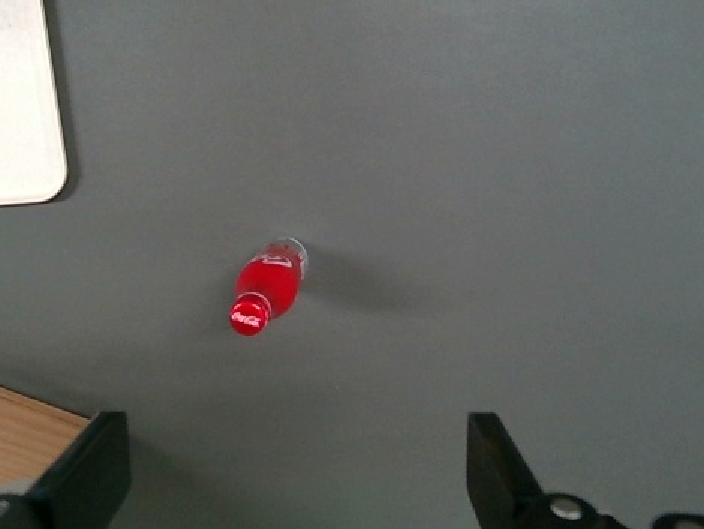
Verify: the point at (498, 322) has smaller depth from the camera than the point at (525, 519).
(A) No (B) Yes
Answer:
A
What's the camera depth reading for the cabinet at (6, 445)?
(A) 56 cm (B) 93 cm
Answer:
A
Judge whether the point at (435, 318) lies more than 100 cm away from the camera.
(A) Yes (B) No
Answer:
B
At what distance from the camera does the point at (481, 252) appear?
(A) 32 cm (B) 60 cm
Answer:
B
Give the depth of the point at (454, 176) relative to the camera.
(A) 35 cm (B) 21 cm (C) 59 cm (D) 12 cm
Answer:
C
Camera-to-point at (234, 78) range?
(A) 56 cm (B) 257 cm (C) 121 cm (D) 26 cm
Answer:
A
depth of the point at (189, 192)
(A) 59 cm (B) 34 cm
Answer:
A
